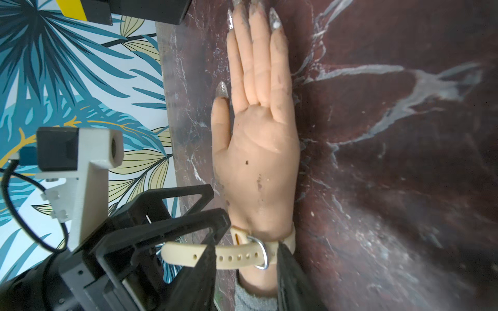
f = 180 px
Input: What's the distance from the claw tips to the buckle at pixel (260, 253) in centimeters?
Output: 2.6
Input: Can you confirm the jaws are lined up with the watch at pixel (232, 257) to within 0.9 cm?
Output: No.
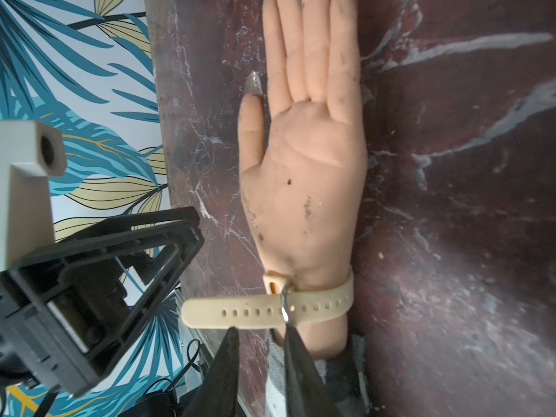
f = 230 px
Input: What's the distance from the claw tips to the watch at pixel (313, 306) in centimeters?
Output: 3.4
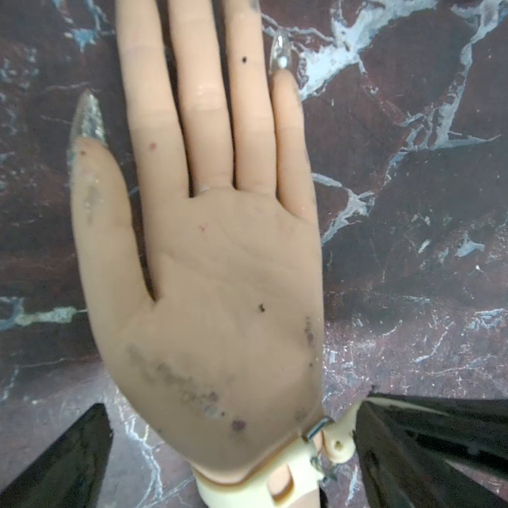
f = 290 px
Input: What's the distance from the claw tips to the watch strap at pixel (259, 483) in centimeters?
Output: 2.5
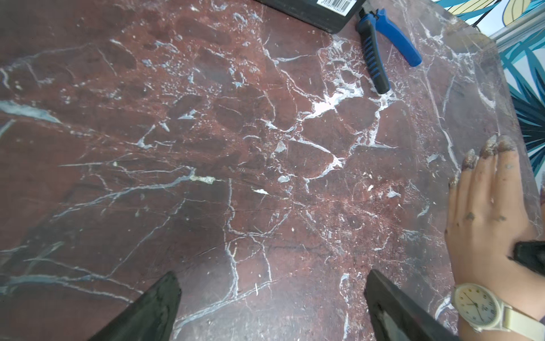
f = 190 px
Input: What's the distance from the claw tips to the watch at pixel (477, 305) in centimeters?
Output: 22.2
